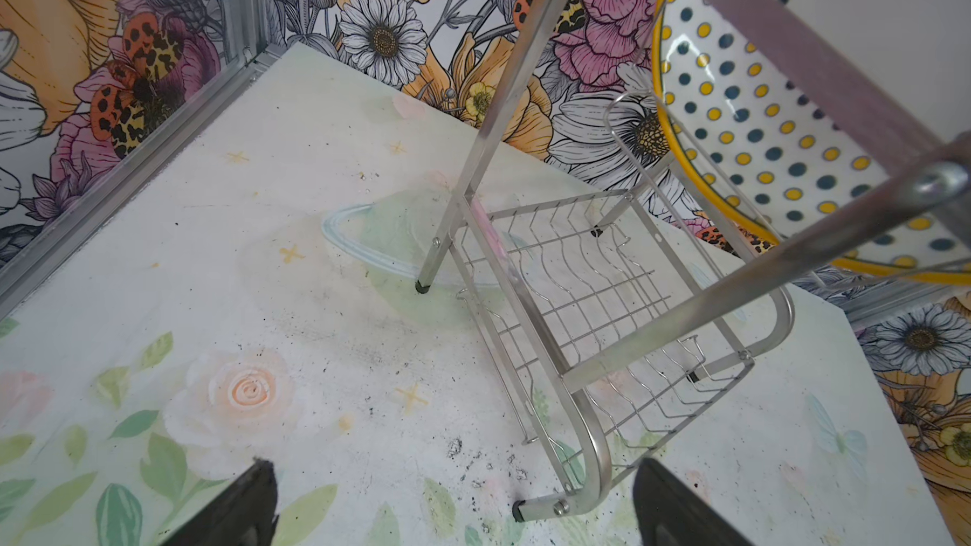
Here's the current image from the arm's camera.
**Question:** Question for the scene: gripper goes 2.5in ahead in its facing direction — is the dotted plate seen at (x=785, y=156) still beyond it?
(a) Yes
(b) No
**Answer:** a

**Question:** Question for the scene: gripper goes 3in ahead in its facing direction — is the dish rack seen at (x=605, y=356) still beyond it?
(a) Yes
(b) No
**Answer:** a

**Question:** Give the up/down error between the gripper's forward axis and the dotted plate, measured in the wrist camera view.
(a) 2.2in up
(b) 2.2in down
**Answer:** a

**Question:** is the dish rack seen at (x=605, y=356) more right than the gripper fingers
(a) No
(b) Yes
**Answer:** b

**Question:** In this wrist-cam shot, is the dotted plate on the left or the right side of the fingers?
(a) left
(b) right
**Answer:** b

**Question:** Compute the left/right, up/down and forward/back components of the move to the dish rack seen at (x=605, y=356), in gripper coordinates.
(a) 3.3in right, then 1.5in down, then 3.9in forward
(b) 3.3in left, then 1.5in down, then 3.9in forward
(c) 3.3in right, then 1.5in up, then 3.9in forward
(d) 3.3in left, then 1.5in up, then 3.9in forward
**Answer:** a

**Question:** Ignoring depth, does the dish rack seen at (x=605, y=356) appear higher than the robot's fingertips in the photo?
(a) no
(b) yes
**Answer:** b

